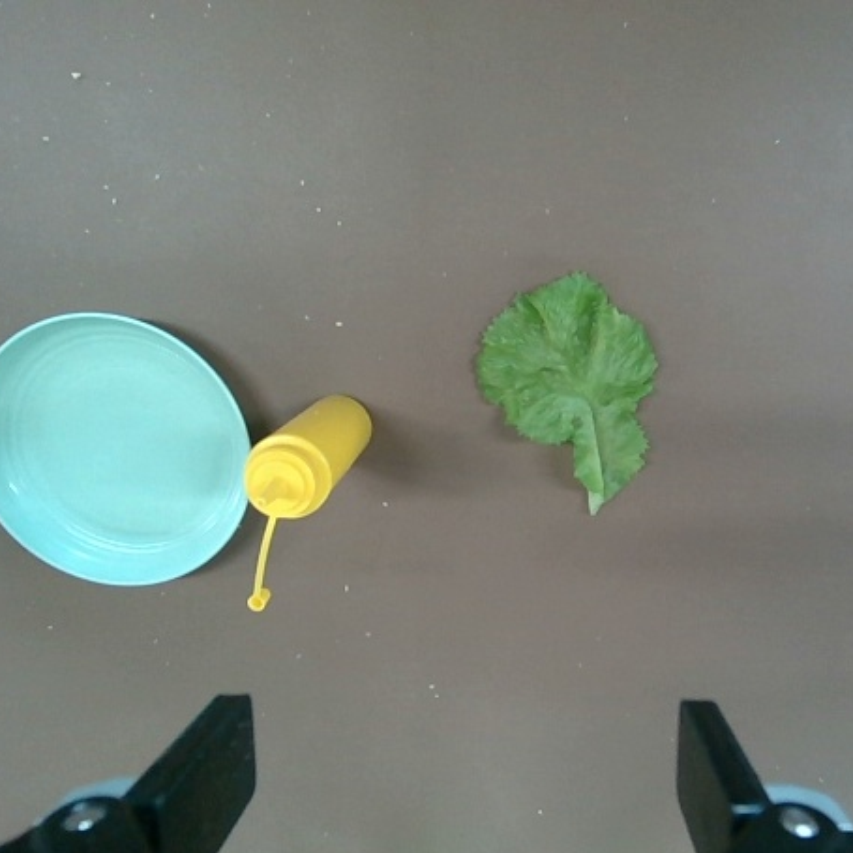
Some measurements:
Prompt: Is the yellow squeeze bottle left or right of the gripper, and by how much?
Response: left: 10.4 centimetres

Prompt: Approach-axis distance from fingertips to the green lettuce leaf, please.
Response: 35.9 centimetres

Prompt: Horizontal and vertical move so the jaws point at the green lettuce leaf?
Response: right: 4.7 centimetres, up: 8.1 centimetres

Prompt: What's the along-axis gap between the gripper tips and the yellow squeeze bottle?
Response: 22.2 centimetres

